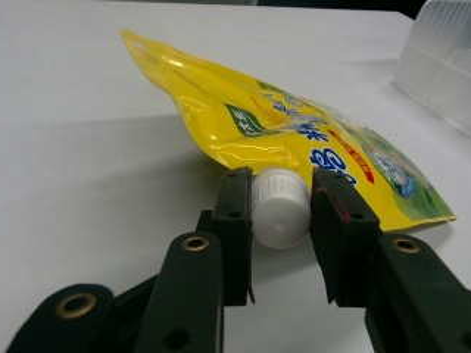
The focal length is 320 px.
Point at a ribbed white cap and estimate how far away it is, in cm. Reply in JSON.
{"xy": [281, 209], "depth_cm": 9.0}
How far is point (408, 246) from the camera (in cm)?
7.0
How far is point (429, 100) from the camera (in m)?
0.35
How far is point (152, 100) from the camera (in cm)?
25.9
